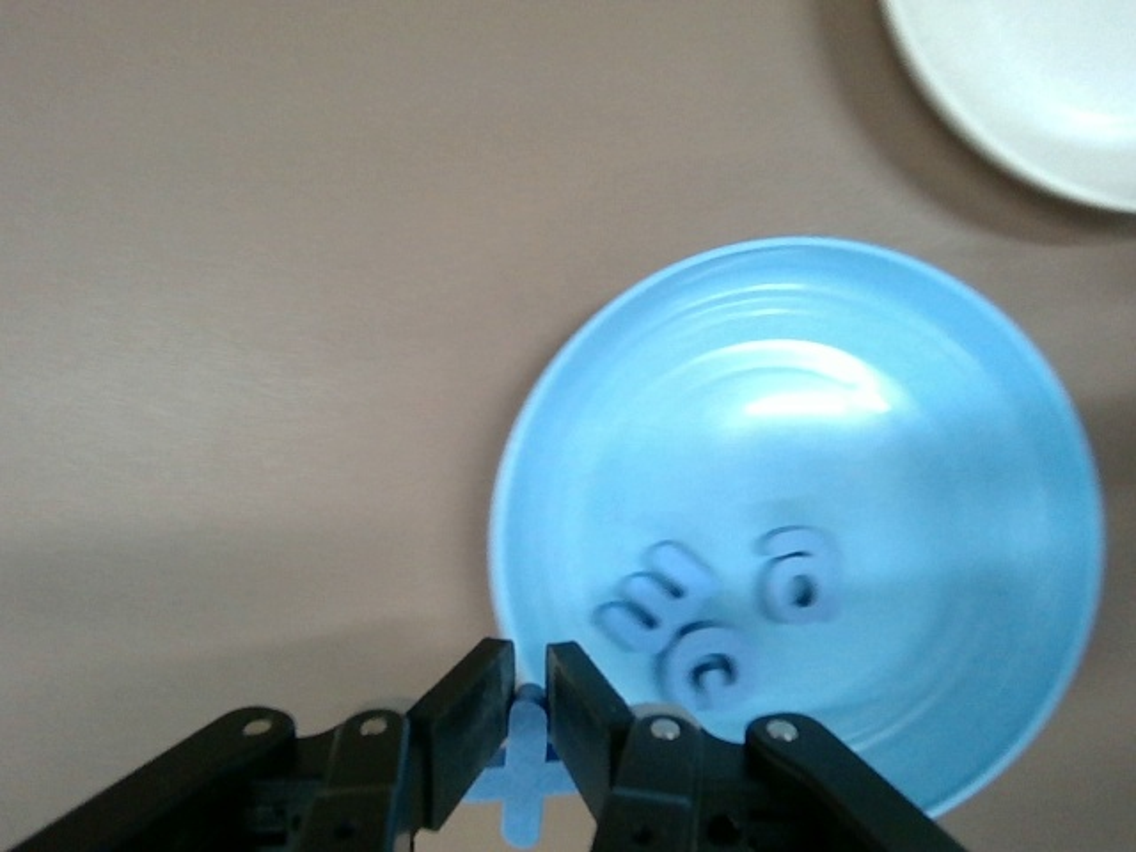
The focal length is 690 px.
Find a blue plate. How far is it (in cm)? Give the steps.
Position in the image: (799, 480)
Edge pixels: (527, 402), (1097, 594)
Size in pixels = √((1097 − 527)² + (594 − 402)²) = 601 px
True size ≈ 19.3 cm
Distance from the camera = focal length × true size ÷ size in pixels = 690 × 19.3 ÷ 601 = 22.2 cm
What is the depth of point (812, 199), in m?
0.24
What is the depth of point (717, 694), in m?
0.23
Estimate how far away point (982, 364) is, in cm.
22.8
